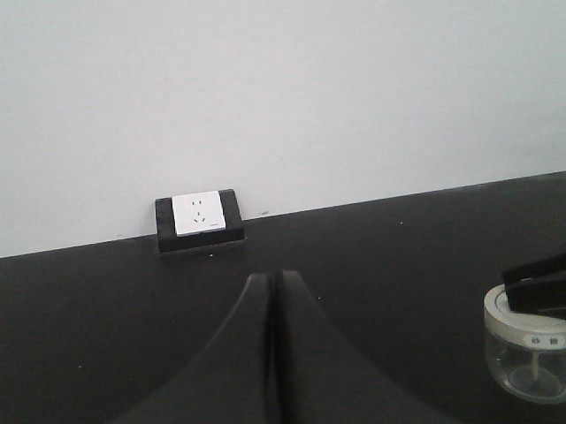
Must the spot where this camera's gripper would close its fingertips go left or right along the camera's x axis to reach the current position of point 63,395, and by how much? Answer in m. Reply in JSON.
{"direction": "left", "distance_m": 0.212}

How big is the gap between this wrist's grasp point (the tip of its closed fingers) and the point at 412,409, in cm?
6.3

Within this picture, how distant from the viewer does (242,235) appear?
0.76m

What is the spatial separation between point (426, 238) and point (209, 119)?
0.42m

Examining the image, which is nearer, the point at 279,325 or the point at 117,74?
the point at 279,325

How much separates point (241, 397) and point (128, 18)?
2.394ft

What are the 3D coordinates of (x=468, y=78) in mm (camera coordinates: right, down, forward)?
(383, -225, 869)

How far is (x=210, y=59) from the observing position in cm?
73.9

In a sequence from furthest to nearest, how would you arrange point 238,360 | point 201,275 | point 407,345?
1. point 201,275
2. point 407,345
3. point 238,360

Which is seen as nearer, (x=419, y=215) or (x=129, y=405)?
(x=129, y=405)

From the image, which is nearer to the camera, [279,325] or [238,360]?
[238,360]

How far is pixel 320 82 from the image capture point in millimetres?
799

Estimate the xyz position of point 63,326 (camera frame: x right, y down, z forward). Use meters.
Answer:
(-0.266, 0.170, 0.556)

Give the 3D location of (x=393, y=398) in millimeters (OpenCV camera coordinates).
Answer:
(17, 30, 64)

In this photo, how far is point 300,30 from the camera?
29.77 inches

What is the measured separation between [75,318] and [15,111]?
1.158 ft

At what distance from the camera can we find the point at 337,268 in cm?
64.7

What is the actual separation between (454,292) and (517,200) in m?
0.39

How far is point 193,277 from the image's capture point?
650 mm

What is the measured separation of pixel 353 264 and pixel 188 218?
29.2 centimetres

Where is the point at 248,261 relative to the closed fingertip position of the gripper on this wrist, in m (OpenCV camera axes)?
(-0.039, 0.079, 0.567)

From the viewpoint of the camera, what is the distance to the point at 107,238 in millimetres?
799

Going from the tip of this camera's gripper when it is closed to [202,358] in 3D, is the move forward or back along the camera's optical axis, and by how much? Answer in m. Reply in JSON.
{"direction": "back", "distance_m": 0.043}

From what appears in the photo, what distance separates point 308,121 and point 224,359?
30.12 inches

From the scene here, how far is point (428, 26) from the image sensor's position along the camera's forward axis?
0.81 m

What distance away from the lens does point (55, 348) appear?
515 millimetres

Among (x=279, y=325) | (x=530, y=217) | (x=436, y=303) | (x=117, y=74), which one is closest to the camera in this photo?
(x=279, y=325)
